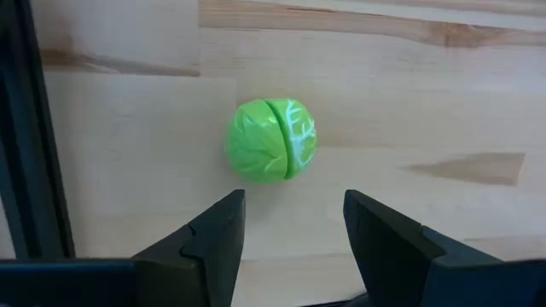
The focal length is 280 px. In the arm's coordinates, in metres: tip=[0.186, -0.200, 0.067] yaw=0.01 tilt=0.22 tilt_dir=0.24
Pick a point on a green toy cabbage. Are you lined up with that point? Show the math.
Green toy cabbage: pixel (270, 141)
Where the gripper would land: (276, 166)
Gap right in the picture ≈ -0.003 m
Gap up in the picture ≈ 0.015 m
Picture right, in the arm's axes = (cos(yaw), sin(yaw)) = (cos(0.01), sin(0.01)) = (1.000, 0.010)
Picture up, in the arm's axes = (-sin(yaw), cos(yaw)) = (-0.010, 1.000)
Move = gap right · picture right + gap up · picture up = -0.003 · (1.000, 0.010) + 0.015 · (-0.010, 1.000) = (-0.003, 0.015) m
Target = tip + move = (0.186, -0.200) + (-0.003, 0.015) = (0.183, -0.185) m
Length of the move = √((-0.003)² + 0.015²) = 0.015 m
Lined up (within 0.02 m)? 0.015 < 0.02, so yes
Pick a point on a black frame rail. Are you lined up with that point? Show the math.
Black frame rail: pixel (26, 128)
Where the gripper would land: (276, 166)
Gap right in the picture ≈ -0.131 m
Gap up in the picture ≈ 0.022 m
Picture right, in the arm's axes = (cos(yaw), sin(yaw)) = (cos(0.01), sin(0.01)) = (1.000, 0.010)
Picture up, in the arm's axes = (-sin(yaw), cos(yaw)) = (-0.010, 1.000)
Move = gap right · picture right + gap up · picture up = -0.131 · (1.000, 0.010) + 0.022 · (-0.010, 1.000) = (-0.131, 0.021) m
Target = tip + move = (0.186, -0.200) + (-0.131, 0.021) = (0.055, -0.179) m
Length of the move = √((-0.131)² + 0.021²) = 0.133 m
Lined up (within 0.02 m)? 0.133 ≥ 0.02, so no
